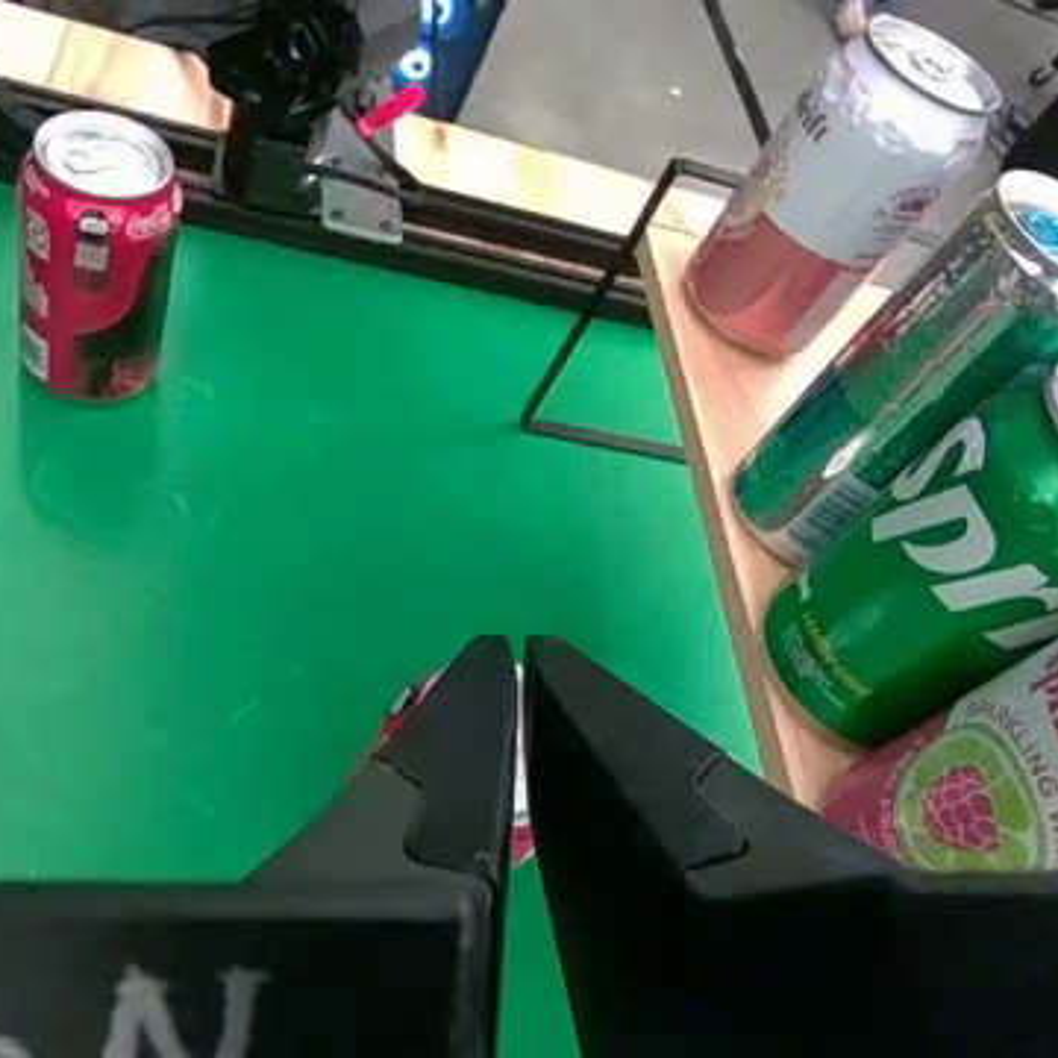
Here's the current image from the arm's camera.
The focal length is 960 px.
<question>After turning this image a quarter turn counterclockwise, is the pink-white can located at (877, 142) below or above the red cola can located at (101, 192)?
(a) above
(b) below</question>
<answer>a</answer>
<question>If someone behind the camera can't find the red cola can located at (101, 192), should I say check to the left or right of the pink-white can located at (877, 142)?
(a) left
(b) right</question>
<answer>a</answer>
